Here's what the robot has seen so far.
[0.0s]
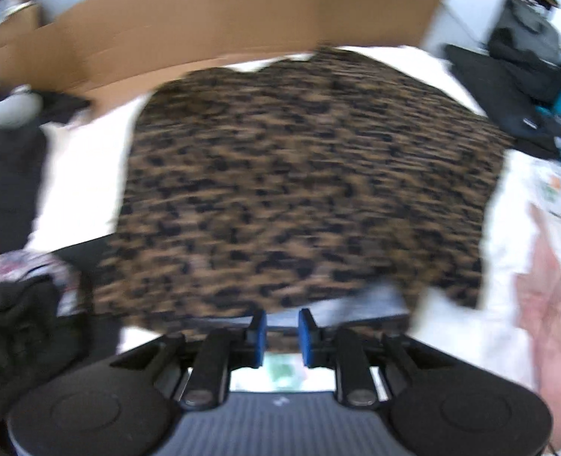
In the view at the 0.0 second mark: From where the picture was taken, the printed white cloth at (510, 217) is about 300 mm away.
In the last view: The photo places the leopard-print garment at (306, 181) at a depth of 319 mm.
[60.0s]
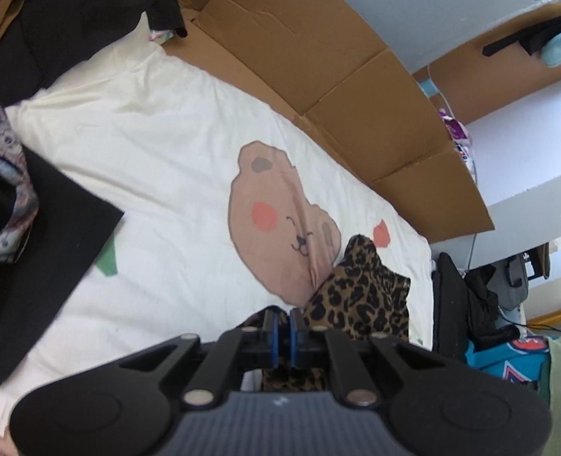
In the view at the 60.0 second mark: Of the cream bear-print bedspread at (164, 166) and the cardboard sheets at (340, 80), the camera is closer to the cream bear-print bedspread.
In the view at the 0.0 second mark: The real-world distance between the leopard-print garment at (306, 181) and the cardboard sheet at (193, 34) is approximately 383 mm.
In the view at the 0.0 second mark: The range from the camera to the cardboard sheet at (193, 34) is 416 mm.
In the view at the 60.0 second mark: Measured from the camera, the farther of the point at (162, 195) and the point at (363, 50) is the point at (363, 50).
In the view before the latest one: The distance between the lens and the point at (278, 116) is 354 mm.
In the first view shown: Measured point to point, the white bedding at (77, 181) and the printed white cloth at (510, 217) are 634 mm apart.
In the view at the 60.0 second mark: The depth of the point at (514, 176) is 497 mm.
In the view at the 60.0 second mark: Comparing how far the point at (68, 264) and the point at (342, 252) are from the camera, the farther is the point at (342, 252).
